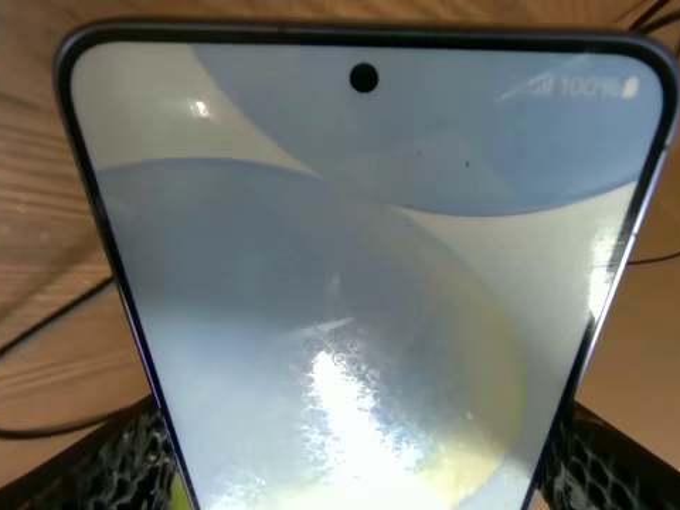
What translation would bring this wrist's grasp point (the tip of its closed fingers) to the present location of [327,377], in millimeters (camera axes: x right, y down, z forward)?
(-7, -12, -14)

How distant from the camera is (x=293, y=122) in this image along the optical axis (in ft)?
0.19

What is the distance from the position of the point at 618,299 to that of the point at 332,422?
2.778 feet

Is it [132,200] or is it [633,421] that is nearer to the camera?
[132,200]

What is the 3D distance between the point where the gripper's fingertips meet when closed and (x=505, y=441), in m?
0.03

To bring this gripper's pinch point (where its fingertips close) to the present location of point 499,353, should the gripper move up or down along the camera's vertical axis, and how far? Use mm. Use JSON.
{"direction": "up", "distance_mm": 18}

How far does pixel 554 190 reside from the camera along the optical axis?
0.196 ft

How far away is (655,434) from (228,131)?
928 mm

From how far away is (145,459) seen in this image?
8.1 cm

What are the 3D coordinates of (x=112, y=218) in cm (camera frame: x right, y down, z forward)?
(-3.3, -0.5, 6.9)

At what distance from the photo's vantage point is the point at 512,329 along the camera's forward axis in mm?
72

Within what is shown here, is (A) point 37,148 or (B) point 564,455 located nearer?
(B) point 564,455

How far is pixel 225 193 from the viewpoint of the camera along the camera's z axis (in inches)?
2.56

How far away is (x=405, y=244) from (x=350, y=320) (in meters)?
0.02

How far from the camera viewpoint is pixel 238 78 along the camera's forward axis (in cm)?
5.7

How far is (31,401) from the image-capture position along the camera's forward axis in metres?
0.26

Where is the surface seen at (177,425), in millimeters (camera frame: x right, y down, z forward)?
(-31, 33, 90)

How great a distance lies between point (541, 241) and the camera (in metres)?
0.06

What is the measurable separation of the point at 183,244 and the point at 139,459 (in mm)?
38

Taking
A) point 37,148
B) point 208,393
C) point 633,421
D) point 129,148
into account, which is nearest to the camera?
point 129,148

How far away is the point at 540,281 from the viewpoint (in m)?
0.07

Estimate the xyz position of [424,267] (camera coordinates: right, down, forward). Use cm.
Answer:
(1.3, 0.2, 6.8)

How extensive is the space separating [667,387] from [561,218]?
2.874 ft

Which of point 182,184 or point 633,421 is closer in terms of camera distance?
point 182,184

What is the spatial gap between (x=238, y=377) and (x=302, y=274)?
1.01 inches

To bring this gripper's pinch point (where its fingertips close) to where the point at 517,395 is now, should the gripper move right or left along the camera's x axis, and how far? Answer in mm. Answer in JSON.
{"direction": "right", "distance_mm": 26}

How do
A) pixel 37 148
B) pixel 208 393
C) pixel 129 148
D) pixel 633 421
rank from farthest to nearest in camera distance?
pixel 633 421 → pixel 37 148 → pixel 208 393 → pixel 129 148
